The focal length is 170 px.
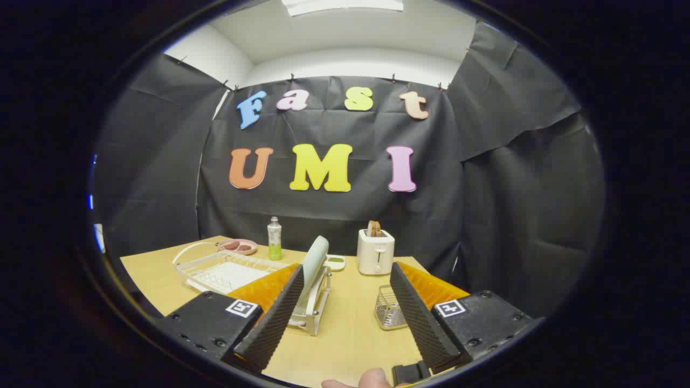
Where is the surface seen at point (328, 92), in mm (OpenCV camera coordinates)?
(-135, -757, 890)

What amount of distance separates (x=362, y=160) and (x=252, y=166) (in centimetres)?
63.1

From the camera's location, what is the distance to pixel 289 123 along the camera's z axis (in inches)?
34.92

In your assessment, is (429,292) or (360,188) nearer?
(429,292)

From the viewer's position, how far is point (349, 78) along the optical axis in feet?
2.921

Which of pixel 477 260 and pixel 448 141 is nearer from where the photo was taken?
pixel 477 260

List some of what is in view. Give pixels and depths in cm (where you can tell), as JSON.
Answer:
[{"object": "table", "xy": [345, 334]}, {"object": "small dish rack", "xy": [312, 307], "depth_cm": 24.3}, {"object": "wire basket", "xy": [388, 308]}]

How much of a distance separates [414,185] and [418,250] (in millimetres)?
418

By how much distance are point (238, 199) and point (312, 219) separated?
0.472m

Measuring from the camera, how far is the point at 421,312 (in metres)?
0.064

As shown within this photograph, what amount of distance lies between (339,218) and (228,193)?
694 millimetres

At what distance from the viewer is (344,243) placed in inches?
34.51

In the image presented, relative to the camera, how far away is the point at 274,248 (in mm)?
654

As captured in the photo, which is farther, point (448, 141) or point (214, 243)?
point (448, 141)

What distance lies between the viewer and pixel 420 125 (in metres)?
0.894

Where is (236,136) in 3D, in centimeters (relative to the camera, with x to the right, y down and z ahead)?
(-73.2, -46.1, 87.5)

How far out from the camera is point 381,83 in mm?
898

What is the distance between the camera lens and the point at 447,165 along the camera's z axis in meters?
0.877
